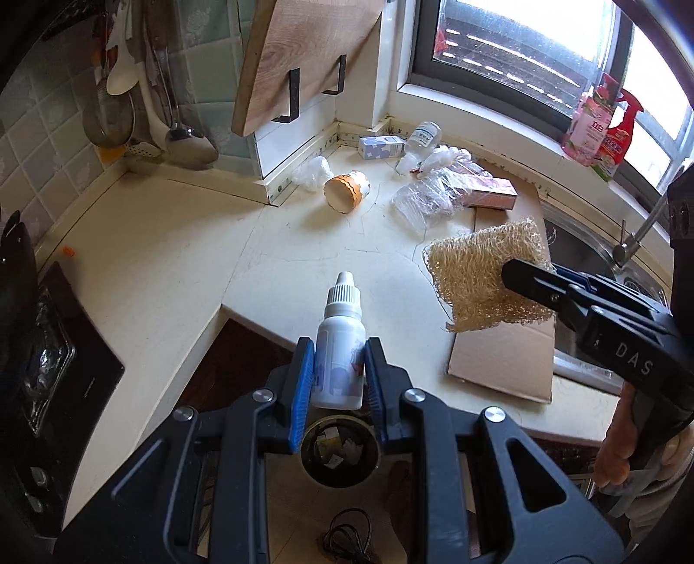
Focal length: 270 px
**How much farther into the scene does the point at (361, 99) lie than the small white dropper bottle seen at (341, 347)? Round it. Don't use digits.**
Thirty-five centimetres

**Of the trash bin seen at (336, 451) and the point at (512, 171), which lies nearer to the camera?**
The point at (512, 171)

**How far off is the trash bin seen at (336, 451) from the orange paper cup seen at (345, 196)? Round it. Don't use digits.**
Eighty-six centimetres

